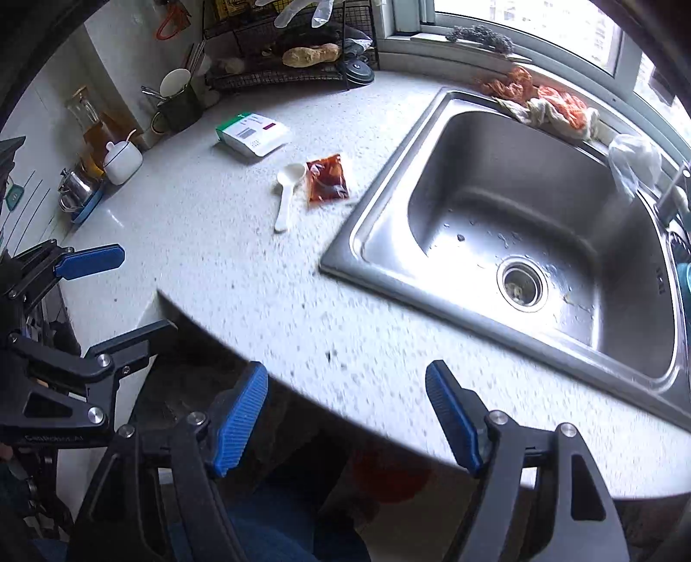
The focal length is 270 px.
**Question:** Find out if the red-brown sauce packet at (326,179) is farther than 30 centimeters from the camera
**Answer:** no

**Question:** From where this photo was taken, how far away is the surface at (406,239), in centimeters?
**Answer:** approximately 17 centimeters

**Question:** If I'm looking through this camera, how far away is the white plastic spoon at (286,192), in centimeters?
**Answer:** approximately 21 centimeters

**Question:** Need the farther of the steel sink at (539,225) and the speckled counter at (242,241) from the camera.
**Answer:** the steel sink

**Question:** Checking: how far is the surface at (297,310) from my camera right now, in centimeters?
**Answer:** approximately 16 centimeters

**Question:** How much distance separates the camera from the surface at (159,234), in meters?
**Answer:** approximately 0.22 meters

